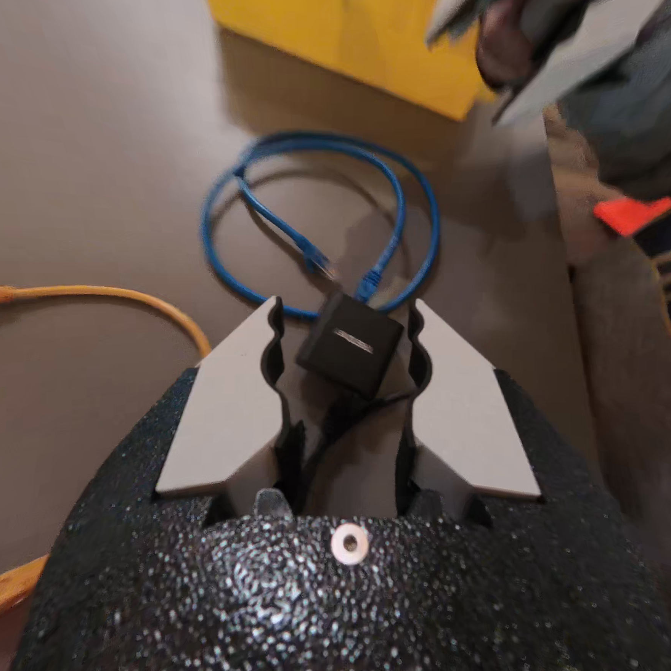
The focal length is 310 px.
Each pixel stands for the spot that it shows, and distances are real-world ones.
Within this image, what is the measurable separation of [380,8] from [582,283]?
0.978 ft

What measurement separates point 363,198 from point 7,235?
0.810ft

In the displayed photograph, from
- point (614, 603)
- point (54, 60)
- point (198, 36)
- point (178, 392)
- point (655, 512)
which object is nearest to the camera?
point (614, 603)

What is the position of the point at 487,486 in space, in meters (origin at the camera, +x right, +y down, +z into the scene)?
(0.031, 0.030, 0.061)

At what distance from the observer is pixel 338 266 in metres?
0.23

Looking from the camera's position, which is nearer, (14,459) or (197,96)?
(14,459)

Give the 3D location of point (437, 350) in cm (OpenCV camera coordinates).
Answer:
(3.3, 0.5, 9.7)

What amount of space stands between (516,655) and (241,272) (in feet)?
0.72

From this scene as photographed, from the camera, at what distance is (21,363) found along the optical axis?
18.3 centimetres

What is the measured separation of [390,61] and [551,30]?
15.3 cm

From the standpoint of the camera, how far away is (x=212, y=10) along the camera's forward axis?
29.2 cm

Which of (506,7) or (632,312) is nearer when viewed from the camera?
(506,7)

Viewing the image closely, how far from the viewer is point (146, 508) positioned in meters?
0.06

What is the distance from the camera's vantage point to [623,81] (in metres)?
0.19

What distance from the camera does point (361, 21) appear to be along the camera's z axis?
25.7cm

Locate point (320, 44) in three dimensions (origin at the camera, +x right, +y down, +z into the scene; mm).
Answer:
(-14, -275, 286)

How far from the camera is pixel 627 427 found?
0.689ft

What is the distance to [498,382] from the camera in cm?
8.6

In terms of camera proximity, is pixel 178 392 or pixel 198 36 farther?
pixel 198 36

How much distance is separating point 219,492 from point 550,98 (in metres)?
0.19

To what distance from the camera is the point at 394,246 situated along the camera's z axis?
229 mm

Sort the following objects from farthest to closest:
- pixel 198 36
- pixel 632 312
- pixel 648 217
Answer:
pixel 648 217
pixel 198 36
pixel 632 312

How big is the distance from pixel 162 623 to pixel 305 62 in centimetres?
40.7
